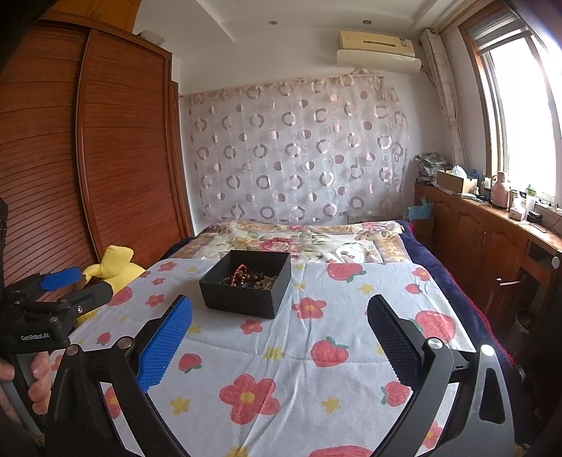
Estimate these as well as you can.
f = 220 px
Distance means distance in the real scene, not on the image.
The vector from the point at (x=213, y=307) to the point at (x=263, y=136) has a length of 199 centimeters.
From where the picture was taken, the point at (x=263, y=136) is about 199 centimeters away.
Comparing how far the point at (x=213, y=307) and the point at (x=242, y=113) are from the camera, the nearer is the point at (x=213, y=307).
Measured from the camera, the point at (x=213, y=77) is 183 centimeters away.
